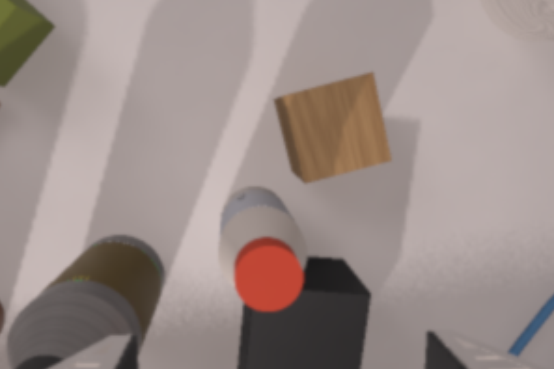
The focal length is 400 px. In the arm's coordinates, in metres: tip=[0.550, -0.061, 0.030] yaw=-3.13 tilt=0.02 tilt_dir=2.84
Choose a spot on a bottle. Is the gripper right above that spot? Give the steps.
Bottle: pixel (262, 250)
Where the gripper would land: (255, 235)
Gap right in the picture: about 0.001 m
Gap up in the picture: about -0.001 m
Picture right, in the arm's axes = (cos(yaw), sin(yaw)) = (cos(-3.13), sin(-3.13)) = (-1.000, -0.012)
Picture up, in the arm's axes = (-sin(yaw), cos(yaw)) = (0.012, -1.000)
Move = gap right * picture right + gap up * picture up = 0.001 * (-1.000, -0.012) + (-0.001) * (0.012, -1.000) = (-0.001, 0.001) m
Goal = tip + move = (0.550, -0.061) + (-0.001, 0.001) = (0.549, -0.060) m
Length of the move = sqrt((-0.001)^2 + 0.001^2) = 0.001 m
Lined up (within 0.02 m)? 0.001 < 0.02, so yes
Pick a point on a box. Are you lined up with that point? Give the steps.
Box: pixel (306, 328)
Where the gripper would land: (255, 235)
Gap right in the picture: about 0.030 m
Gap up in the picture: about -0.063 m
Picture right, in the arm's axes = (cos(yaw), sin(yaw)) = (cos(-3.13), sin(-3.13)) = (-1.000, -0.012)
Picture up, in the arm's axes = (-sin(yaw), cos(yaw)) = (0.012, -1.000)
Move = gap right * picture right + gap up * picture up = 0.030 * (-1.000, -0.012) + (-0.063) * (0.012, -1.000) = (-0.031, 0.063) m
Goal = tip + move = (0.550, -0.061) + (-0.031, 0.063) = (0.519, 0.002) m
Length of the move = sqrt((-0.031)^2 + 0.063^2) = 0.070 m
Lined up (within 0.02 m)? 0.070 >= 0.02, so no
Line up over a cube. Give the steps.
Cube: pixel (332, 129)
Where the gripper would land: (255, 235)
Gap right in the picture: about 0.045 m
Gap up in the picture: about 0.047 m
Picture right, in the arm's axes = (cos(yaw), sin(yaw)) = (cos(-3.13), sin(-3.13)) = (-1.000, -0.012)
Picture up, in the arm's axes = (-sin(yaw), cos(yaw)) = (0.012, -1.000)
Move = gap right * picture right + gap up * picture up = 0.045 * (-1.000, -0.012) + 0.047 * (0.012, -1.000) = (-0.044, -0.048) m
Goal = tip + move = (0.550, -0.061) + (-0.044, -0.048) = (0.506, -0.109) m
Length of the move = sqrt((-0.044)^2 + (-0.048)^2) = 0.065 m
Already lined up (within 0.02 m)? 0.065 >= 0.02, so no
